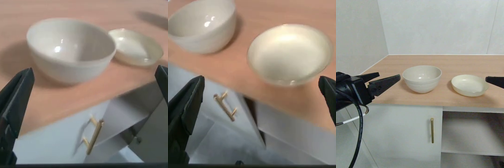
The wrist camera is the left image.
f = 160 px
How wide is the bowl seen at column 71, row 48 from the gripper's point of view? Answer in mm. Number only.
131
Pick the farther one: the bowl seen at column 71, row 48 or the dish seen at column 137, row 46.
dish
